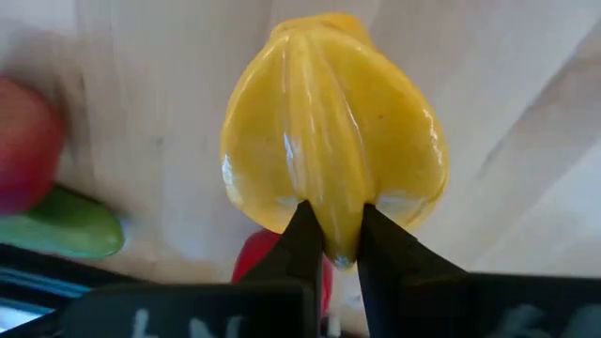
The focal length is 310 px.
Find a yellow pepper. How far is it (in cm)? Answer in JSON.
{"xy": [331, 130], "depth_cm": 9.0}
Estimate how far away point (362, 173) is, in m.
0.094
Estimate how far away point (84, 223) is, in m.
0.207
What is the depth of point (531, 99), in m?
0.151
